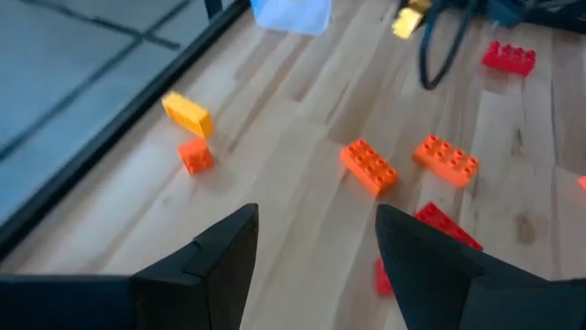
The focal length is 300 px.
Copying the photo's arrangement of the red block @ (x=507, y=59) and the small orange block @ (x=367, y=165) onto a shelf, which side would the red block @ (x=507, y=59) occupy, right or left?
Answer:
right
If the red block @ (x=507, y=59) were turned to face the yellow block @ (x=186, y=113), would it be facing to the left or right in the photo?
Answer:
left
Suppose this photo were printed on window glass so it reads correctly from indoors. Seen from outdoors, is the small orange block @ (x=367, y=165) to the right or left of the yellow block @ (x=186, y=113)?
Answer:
left
